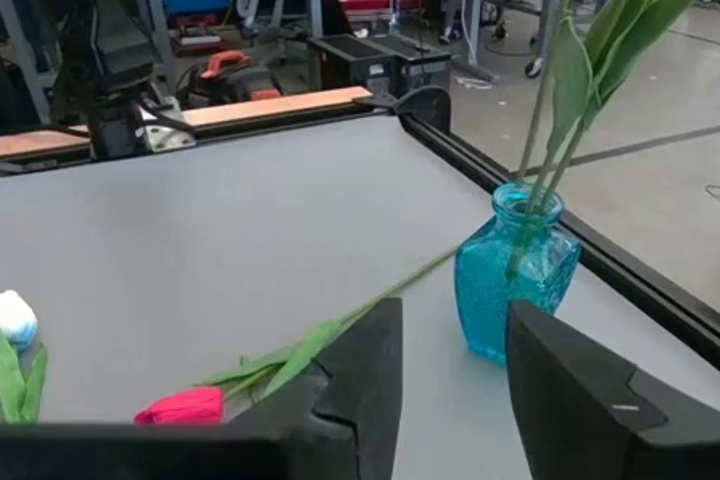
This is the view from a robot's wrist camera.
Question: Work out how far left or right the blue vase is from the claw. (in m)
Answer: 0.044 m right

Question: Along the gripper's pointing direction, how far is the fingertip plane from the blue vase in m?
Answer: around 0.208 m

